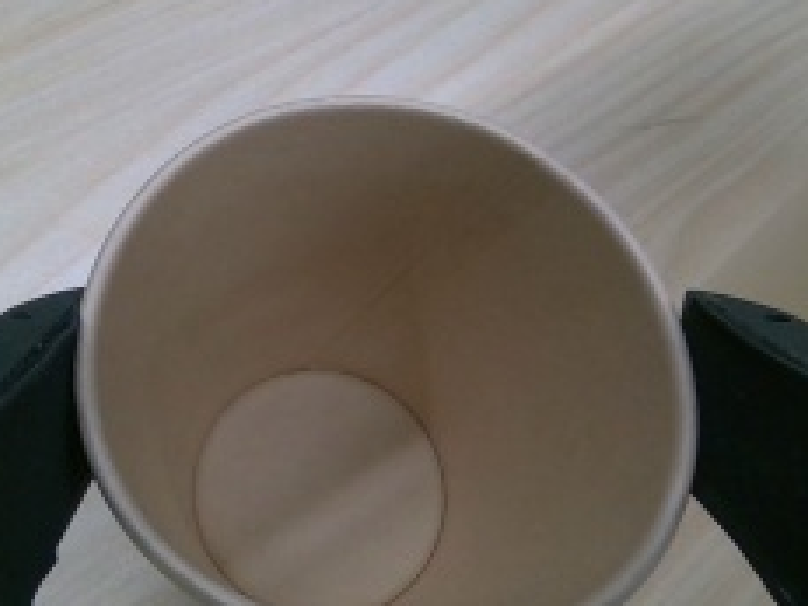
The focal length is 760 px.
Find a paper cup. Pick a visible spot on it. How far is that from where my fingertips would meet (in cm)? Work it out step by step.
Where the fingertips would meet: at (394, 341), depth ≈ 11.2 cm
Paper cup: at (386, 387), depth ≈ 16.5 cm
Forward = object depth - fingertip depth = 16.5 - 11.2 = 5.3 cm
Right of the fingertips ≈ 0.3 cm
Down from the fingertips ≈ 1.3 cm
Total distance = √(forward² + right² + down²) = √(5.3² + 0.3² + 1.3²) = 5.5 cm
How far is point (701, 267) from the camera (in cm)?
20.2
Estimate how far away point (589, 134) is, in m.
0.221
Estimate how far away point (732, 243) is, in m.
0.208
